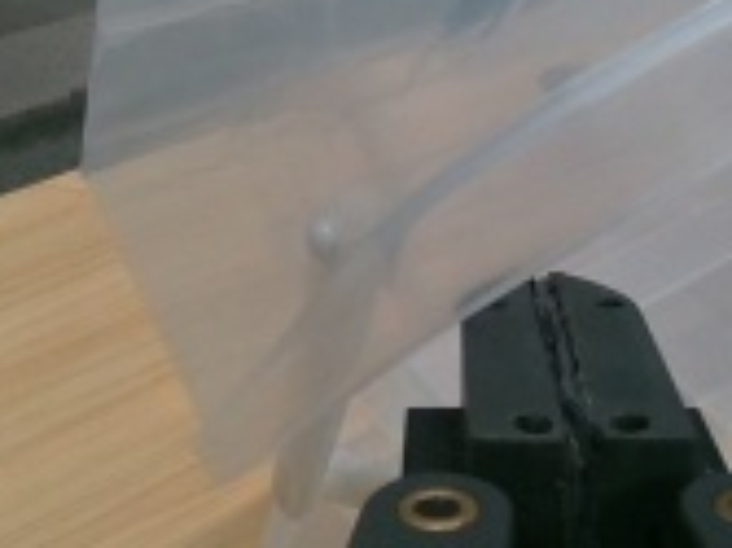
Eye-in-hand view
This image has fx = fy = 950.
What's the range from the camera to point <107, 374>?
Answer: 386 millimetres
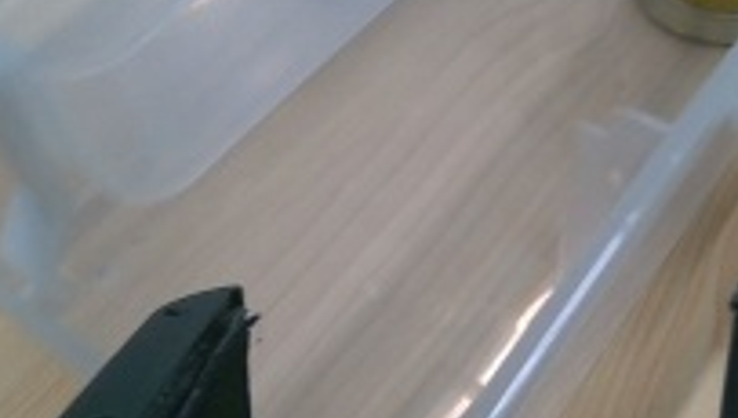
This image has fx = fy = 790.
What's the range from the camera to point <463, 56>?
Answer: 306 millimetres
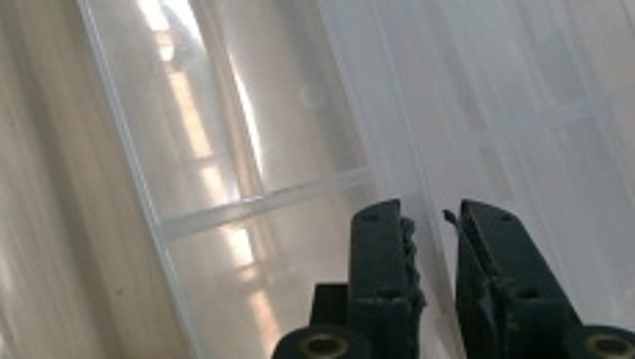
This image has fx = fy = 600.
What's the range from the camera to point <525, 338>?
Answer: 74 millimetres
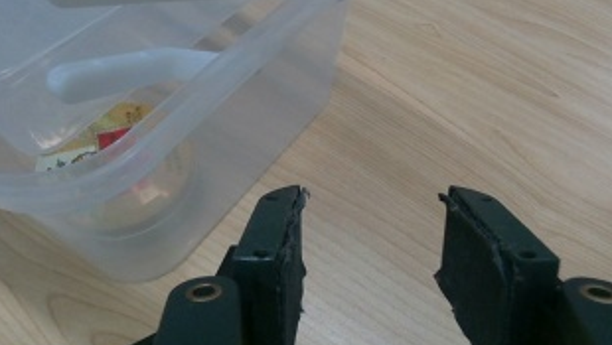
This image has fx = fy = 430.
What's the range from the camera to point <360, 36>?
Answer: 305 millimetres
